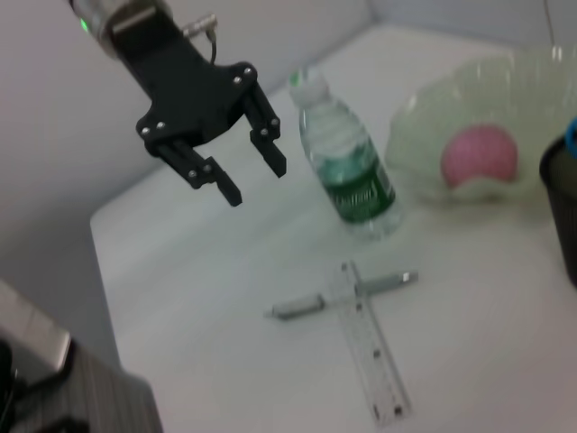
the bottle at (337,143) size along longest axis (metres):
0.18
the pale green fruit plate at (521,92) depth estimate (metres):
0.57
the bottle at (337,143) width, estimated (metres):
0.06
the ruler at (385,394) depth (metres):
0.40
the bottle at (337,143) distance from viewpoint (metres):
0.47
